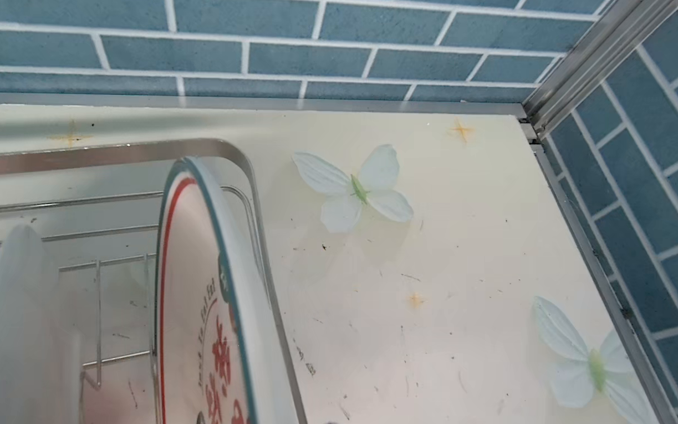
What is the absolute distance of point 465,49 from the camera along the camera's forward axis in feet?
1.351

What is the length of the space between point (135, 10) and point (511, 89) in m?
0.412

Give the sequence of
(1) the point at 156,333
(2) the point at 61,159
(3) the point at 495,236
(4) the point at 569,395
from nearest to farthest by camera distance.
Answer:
1. (1) the point at 156,333
2. (2) the point at 61,159
3. (4) the point at 569,395
4. (3) the point at 495,236

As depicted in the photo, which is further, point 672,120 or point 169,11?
point 672,120

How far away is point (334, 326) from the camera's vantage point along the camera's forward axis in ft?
0.935

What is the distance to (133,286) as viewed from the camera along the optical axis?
10.12 inches

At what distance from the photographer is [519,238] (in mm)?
373

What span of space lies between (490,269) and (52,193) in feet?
1.223

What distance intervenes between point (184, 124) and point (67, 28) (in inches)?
4.46

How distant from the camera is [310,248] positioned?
0.310 metres

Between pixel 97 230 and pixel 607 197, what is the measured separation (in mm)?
509

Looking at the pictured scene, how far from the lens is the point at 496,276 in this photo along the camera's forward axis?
0.347 meters

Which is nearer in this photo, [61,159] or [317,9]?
[61,159]

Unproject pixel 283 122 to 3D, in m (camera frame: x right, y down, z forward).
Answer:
(-0.055, -0.080, 0.367)

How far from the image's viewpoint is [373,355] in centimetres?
28.3

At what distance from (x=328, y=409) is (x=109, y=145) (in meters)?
0.268

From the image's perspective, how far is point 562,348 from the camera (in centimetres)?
33.0

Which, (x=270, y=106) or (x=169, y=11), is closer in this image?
(x=169, y=11)

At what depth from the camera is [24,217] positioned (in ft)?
0.849

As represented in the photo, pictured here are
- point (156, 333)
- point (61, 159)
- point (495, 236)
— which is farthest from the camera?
point (495, 236)

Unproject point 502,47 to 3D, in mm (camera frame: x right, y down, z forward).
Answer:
(167, -159, 420)

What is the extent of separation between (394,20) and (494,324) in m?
0.267

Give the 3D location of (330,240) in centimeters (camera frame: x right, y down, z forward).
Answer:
(-0.8, 2.4, 31.9)
